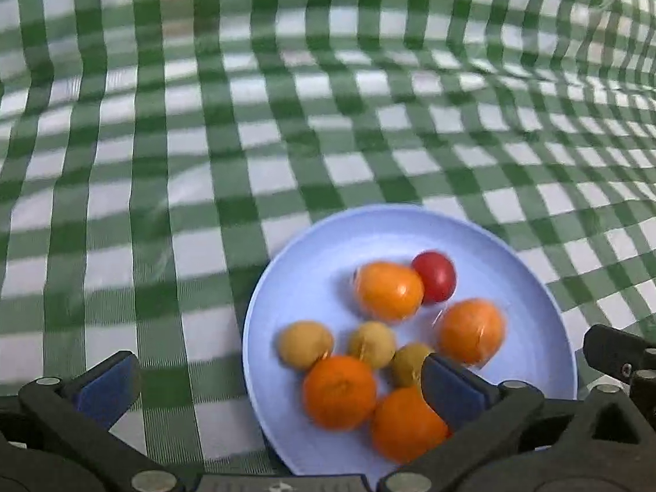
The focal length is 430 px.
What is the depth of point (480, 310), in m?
0.221
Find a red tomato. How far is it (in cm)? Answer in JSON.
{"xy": [435, 271], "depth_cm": 24.7}
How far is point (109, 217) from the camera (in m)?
0.286
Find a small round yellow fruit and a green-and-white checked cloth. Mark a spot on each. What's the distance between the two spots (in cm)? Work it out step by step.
Small round yellow fruit: pixel (306, 342), depth ≈ 21.9 cm
Green-and-white checked cloth: pixel (138, 71), depth ≈ 39.9 cm
Offset across the image ≈ 28.1 cm
Depth offset = 39.9 − 21.9 = 18.0 cm
Straight-line distance = √(offset across the image² + depth offset²) = √(28.1² + 18.0²) = 33.4 cm
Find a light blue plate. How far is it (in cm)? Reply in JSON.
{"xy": [306, 284], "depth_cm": 25.8}
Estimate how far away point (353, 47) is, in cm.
45.3
